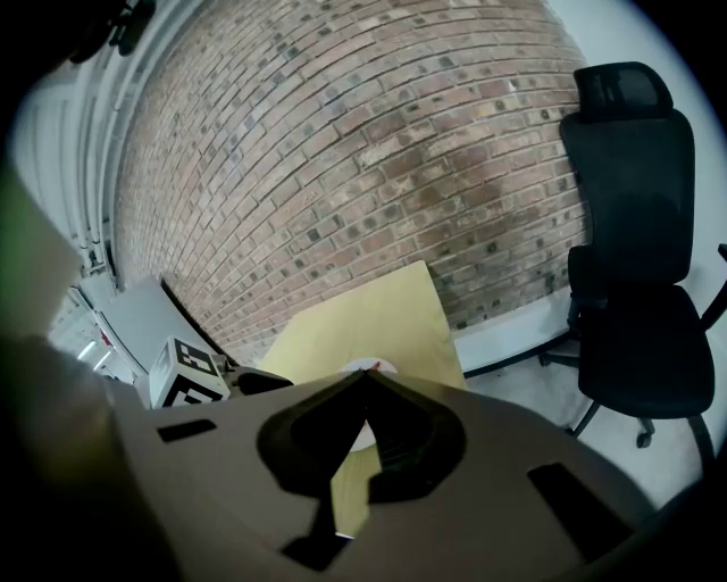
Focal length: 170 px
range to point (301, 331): 56.9 cm
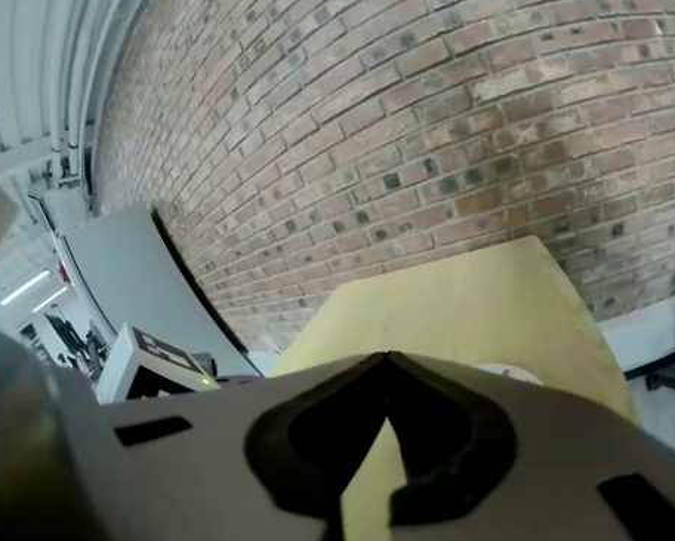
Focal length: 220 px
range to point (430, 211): 50.7 cm
